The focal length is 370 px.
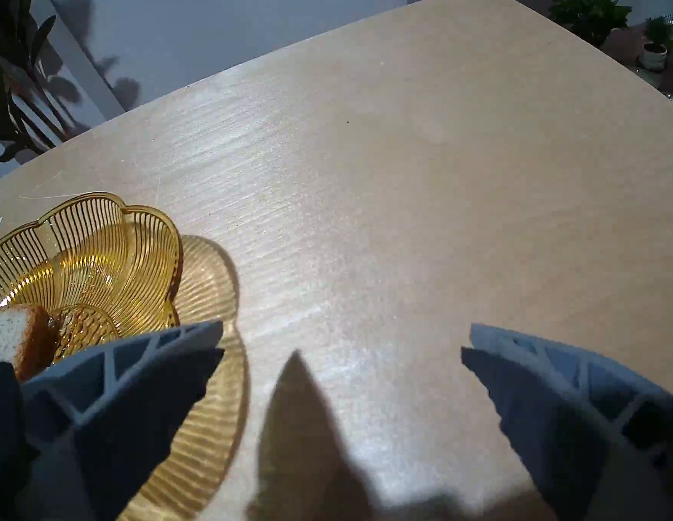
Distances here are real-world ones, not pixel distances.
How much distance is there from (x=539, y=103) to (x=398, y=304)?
0.478 ft

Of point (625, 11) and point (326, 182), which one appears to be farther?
point (625, 11)

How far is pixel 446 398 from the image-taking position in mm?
125

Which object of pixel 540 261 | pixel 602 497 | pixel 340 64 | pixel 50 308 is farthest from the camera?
pixel 340 64

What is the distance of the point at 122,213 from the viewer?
0.189 metres

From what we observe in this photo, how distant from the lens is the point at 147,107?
0.340m

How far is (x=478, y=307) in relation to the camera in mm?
139

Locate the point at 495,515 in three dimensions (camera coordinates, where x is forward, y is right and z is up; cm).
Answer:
(10.2, 4.6, -7.6)

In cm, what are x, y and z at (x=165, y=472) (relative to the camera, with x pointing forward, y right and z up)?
(13.7, -6.5, -8.2)

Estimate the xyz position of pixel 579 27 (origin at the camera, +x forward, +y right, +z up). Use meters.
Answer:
(1.197, 0.937, 0.877)

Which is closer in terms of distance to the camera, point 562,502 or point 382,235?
point 562,502

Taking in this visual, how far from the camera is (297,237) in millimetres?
187

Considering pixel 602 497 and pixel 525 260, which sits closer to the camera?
pixel 602 497

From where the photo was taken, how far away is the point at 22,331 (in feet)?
0.579

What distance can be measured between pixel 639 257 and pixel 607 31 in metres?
1.602

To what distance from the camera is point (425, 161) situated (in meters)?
0.191

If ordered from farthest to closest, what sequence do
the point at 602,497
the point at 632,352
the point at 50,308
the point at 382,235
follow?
the point at 50,308, the point at 382,235, the point at 632,352, the point at 602,497

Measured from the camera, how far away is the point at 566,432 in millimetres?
67

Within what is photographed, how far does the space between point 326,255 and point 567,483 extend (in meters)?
0.128

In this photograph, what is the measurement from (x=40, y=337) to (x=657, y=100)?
1.172ft

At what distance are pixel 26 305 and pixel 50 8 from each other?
1.644m

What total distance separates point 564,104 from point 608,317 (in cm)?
12.9

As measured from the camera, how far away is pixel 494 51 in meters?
0.233
